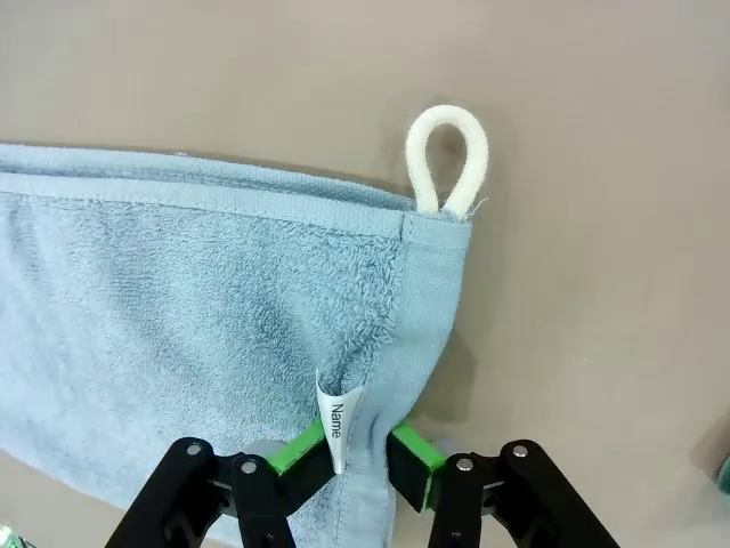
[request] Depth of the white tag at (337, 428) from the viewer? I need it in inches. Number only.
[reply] 4.4
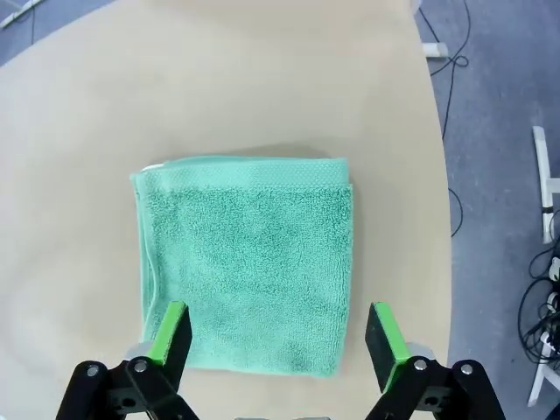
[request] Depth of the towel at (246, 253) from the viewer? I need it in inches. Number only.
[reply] 9.3
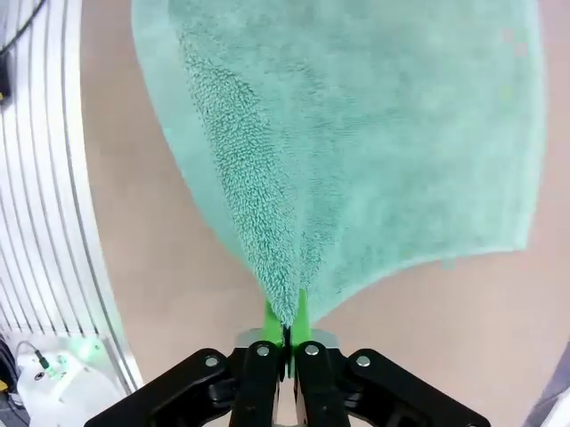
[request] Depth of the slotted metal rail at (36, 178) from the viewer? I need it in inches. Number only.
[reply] 13.3
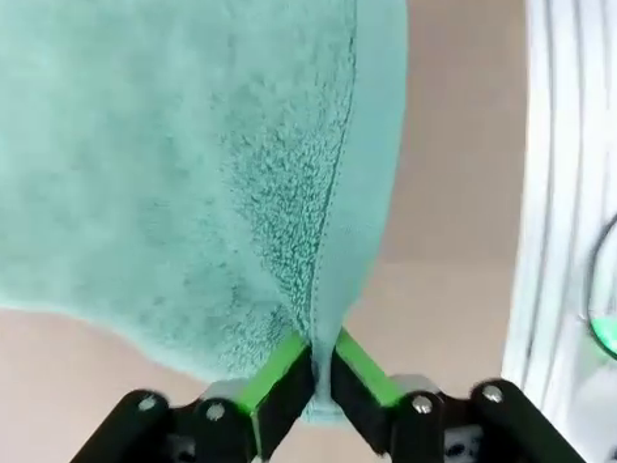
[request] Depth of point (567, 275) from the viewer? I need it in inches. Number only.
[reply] 16.0
